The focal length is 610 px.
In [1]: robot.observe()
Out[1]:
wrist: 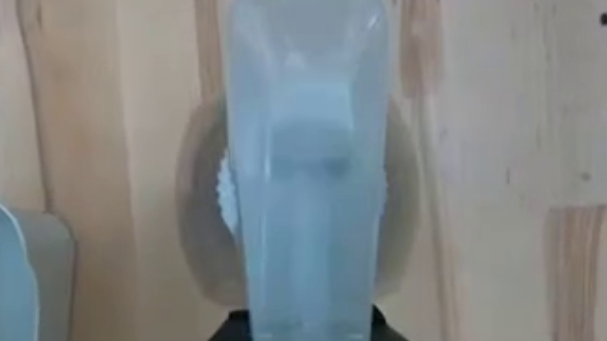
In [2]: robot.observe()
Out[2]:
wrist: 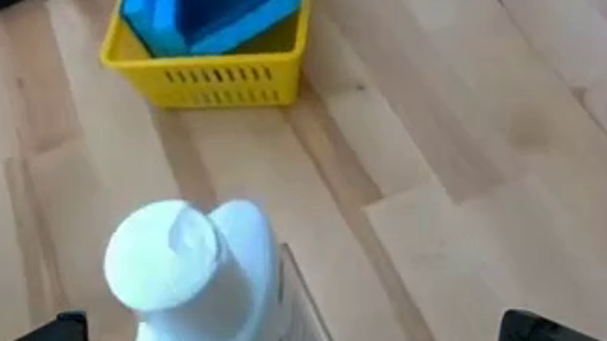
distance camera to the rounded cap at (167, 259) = 12.7 cm.
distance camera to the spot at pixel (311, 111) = 37.6 cm.
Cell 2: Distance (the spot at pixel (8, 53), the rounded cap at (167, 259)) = 38.4 cm.
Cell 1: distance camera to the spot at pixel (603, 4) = 34.7 cm.
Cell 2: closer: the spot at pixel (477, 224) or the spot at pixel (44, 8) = The spot at pixel (477, 224).
